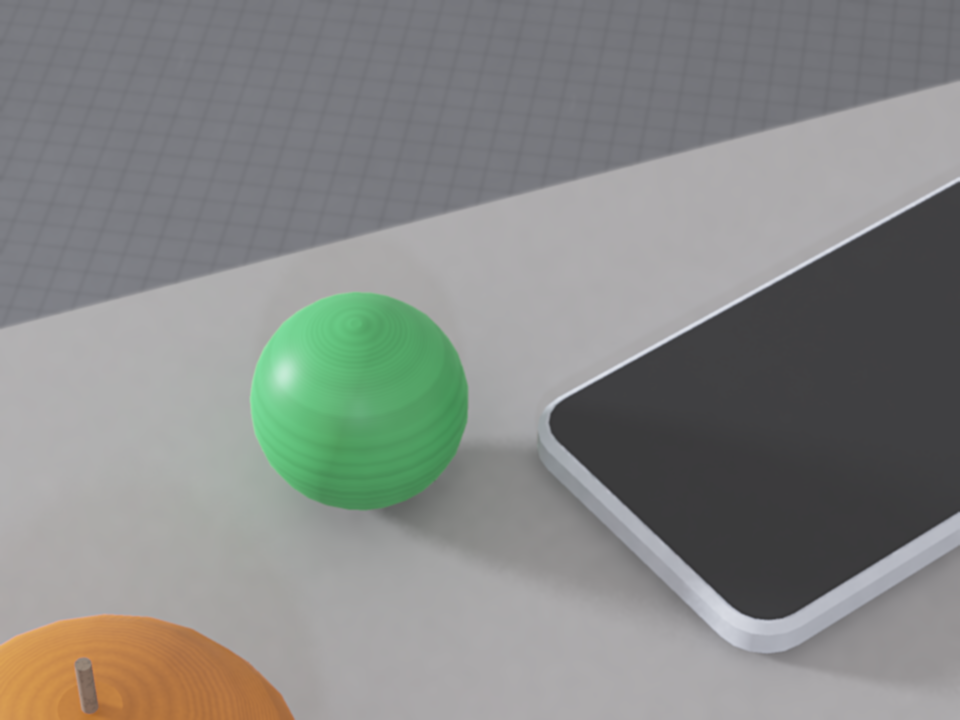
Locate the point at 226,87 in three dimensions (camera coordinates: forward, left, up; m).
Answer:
(2.249, 0.196, 0.210)

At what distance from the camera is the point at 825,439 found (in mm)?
541

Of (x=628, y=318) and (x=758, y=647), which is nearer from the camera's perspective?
(x=758, y=647)

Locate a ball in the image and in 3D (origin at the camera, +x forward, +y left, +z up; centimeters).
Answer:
(359, 401), at (51.2, 2.1, -0.7)

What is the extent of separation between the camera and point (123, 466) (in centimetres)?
54.9

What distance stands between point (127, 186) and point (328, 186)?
15.0 cm

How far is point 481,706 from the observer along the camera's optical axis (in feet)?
1.67

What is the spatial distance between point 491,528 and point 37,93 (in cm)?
175.8

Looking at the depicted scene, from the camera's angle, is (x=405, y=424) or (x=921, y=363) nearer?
(x=405, y=424)

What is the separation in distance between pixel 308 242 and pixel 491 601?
5.283ft

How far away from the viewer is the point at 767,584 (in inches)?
20.34

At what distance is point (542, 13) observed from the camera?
90.95 inches

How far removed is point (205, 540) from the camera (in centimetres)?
53.6

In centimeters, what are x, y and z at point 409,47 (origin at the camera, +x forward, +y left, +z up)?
(228.1, 5.5, 24.5)

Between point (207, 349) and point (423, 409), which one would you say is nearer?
point (423, 409)

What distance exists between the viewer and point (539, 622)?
52.1 cm

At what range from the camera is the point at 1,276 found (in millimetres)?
2102

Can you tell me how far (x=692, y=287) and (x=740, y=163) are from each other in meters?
0.04
